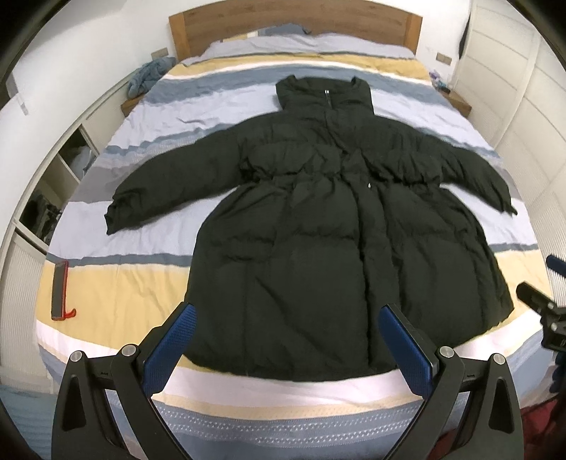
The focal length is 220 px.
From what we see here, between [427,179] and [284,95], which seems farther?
[284,95]

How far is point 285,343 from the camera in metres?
0.243

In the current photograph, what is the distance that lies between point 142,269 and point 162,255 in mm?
52

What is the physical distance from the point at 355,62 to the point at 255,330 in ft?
4.473

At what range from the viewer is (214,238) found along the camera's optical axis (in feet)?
1.075

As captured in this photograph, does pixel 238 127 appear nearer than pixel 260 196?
No

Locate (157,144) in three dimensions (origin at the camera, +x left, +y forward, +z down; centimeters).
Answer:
(39.9, 54.4, -29.8)

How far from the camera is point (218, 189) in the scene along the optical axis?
41.9 centimetres

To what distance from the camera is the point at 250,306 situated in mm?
266

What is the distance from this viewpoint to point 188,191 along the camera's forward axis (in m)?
0.399

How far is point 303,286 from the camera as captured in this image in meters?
0.271

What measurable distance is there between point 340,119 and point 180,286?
1.627ft

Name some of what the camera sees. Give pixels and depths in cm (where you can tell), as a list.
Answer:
- bed [117, 268]: 35.3 cm
- wooden headboard [294, 18]
- blue cloth [148, 74]
- red-edged phone [59, 287]
- large black puffer coat [318, 226]: 30.7 cm

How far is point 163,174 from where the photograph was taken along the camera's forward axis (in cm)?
40.1

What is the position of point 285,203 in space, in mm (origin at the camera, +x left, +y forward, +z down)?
(1, 345, -58)

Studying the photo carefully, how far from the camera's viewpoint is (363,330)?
9.61 inches

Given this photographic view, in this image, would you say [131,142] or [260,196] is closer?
[260,196]

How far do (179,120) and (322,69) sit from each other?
72.5 centimetres
